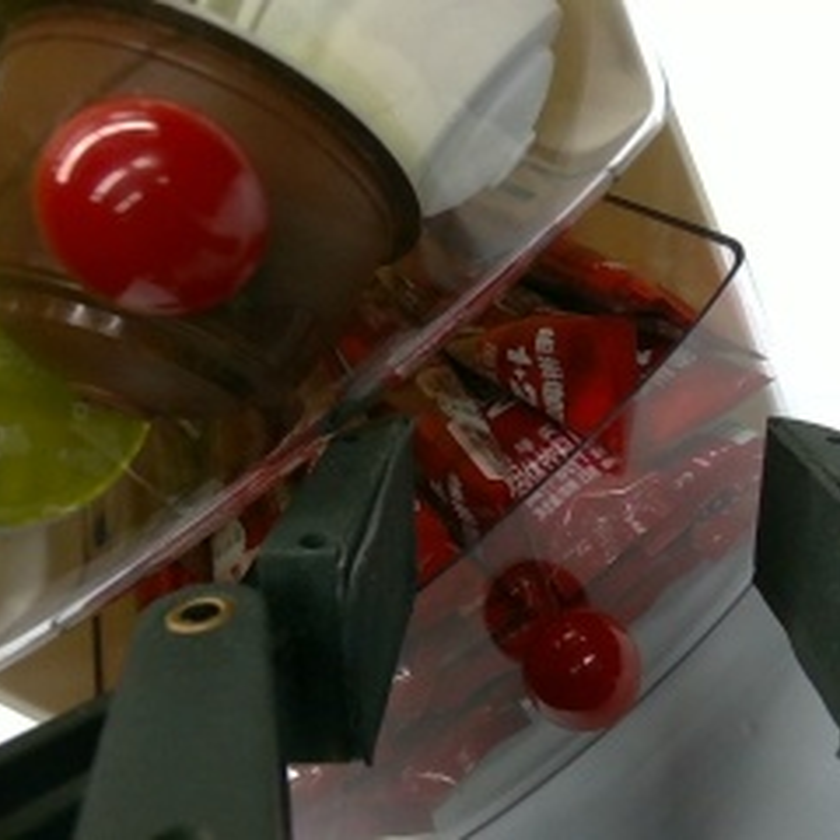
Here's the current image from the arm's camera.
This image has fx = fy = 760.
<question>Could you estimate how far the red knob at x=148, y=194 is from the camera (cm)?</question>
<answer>5.8 centimetres</answer>
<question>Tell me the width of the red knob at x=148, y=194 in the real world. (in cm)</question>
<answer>1.7 centimetres</answer>
